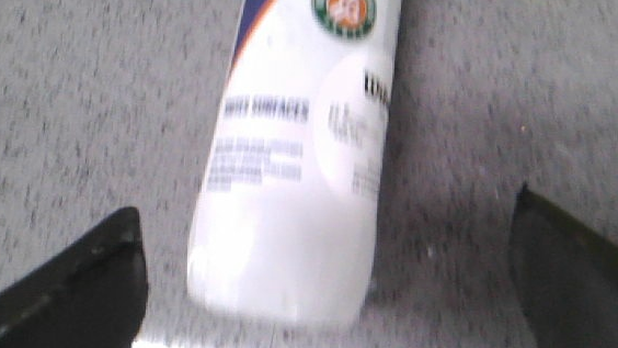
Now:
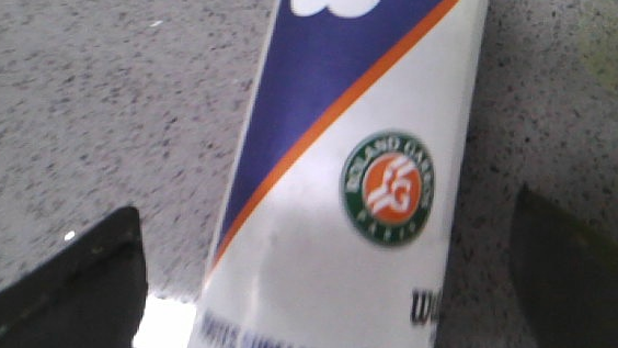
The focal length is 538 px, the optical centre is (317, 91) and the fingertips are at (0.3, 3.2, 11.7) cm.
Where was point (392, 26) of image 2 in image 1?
out of view
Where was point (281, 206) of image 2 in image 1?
[272, 20]
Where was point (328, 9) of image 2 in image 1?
out of view
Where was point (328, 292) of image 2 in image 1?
[307, 67]
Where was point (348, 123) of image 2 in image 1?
out of view
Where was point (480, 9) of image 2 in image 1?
out of view
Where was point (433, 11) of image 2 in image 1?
out of view
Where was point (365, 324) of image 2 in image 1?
[333, 88]
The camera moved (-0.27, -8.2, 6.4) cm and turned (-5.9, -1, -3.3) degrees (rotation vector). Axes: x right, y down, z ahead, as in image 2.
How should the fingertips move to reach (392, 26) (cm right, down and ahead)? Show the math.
In image 1: out of view, so can't triangulate
Estimated depth: about 15.5 cm
Right of the camera = (x - centre x) * depth / focal length = (392 - 317) * 15.5 / 538 = 2.2 cm
Down from the camera = (y - centre y) * depth / focal length = (26 - 91) * 15.5 / 538 = -1.9 cm
From the fingertips = (right, down, depth) - fingertips = (2.2, -1.9, 15.5) - (0.3, 3.2, 11.7) = (1.9, -5.1, 3.8) cm
Would closing now pinch that exact spot? no
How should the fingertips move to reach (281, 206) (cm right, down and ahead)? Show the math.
In image 1: (272, 20)
Lens distortion: small
Corrected for the turn = (272, 20) rotated by (5.9, 1, 3.3) degrees = (287, -39)
Disparity in y = -39 - 206 = -245 px
Pixels from centre = -39 - 91 = -130 px
Depth = (focal length * move down - pixels from centre * move ahead) / disparity = (538 * (-8.2) - (-130) * 6.4) / (-245) = (-4411.6 - (-832)) / (-245) = -3579.6 / (-245) = 14.6 cm
Right of the camera = (x - centre x) * depth / focal length = (281 - 317) * 14.6 / 538 = -1.0 cm
Down from the camera = (y - centre y) * depth / focal length = (206 - 91) * 14.6 / 538 = 3.1 cm
From the fingertips = (right, down, depth) - fingertips = (-1.0, 3.1, 14.6) - (0.3, 3.2, 11.7) = (-1.3, -0.1, 2.9) cm
Would closing now pinch that exact spot? no
